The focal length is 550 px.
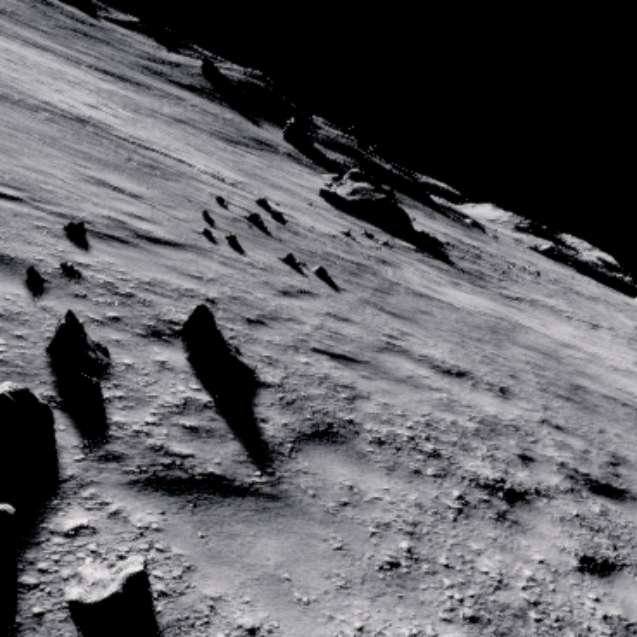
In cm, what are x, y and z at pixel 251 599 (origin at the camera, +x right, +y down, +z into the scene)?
(-38, 167, 330)

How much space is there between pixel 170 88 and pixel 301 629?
66096 mm

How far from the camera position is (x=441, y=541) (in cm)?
457

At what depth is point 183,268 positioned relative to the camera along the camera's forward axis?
8.89 metres

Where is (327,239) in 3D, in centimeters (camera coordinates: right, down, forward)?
(36, -258, 1814)

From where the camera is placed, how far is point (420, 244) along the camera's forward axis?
105 feet

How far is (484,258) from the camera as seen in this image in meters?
39.0

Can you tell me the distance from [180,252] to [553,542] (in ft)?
23.6

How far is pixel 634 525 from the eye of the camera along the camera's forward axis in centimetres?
639

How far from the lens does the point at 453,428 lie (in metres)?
7.05

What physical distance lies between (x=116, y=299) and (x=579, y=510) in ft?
19.6

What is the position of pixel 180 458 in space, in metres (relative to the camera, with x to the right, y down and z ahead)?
(-1.03, 1.07, 4.34)

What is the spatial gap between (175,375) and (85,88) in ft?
101

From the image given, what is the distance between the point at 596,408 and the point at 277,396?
8.40m

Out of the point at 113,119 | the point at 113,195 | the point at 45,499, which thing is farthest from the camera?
the point at 113,119

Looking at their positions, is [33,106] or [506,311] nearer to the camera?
[33,106]

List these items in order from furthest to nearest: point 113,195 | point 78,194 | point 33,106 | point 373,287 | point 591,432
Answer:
point 33,106 → point 373,287 → point 113,195 → point 78,194 → point 591,432

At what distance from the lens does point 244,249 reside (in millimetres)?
11756

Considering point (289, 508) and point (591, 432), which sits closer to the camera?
point (289, 508)

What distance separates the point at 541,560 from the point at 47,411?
4298 mm

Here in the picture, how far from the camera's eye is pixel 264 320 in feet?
26.7

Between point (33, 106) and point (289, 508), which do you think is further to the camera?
point (33, 106)

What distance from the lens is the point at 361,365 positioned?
7.98 metres
